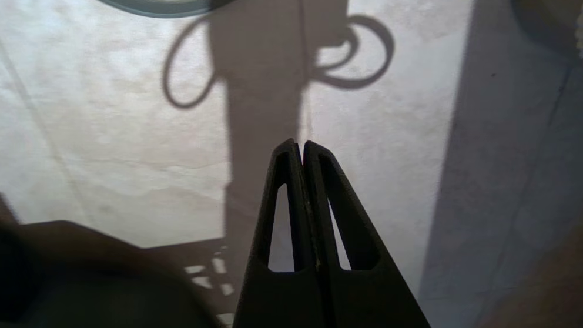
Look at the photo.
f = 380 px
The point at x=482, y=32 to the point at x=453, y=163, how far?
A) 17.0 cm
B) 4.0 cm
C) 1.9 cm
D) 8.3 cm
A
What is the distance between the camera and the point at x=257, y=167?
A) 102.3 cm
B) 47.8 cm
B
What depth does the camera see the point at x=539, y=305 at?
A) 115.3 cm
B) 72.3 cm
B
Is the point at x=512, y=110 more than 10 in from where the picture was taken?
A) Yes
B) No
A
